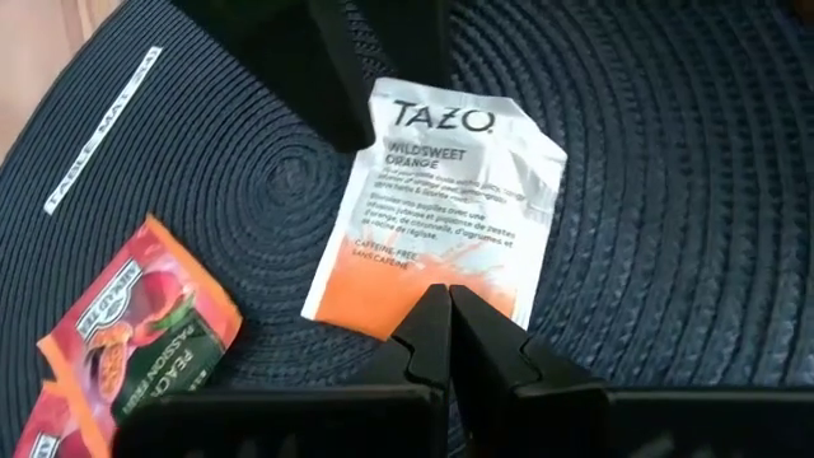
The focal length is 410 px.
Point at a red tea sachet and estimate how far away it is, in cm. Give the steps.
Position in the image: (140, 367)
Endpoints: (71, 403), (204, 270)
Size in the image = sqrt((204 - 71)^2 + (403 - 270)^2) = 188 px
Actual size ≈ 6.6 cm
Depth = focal length * actual size / size in the image = 410 * 6.6 / 188 = 14.4 cm
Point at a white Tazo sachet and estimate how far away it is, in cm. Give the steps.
Position in the image: (448, 208)
Endpoints: (344, 193), (545, 243)
Size in the image = sqrt((545 - 344)^2 + (243 - 193)^2) = 207 px
Actual size ≈ 6.3 cm
Depth = focal length * actual size / size in the image = 410 * 6.3 / 207 = 12.5 cm
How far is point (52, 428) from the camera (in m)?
0.144
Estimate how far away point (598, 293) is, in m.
0.107
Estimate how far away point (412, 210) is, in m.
0.123
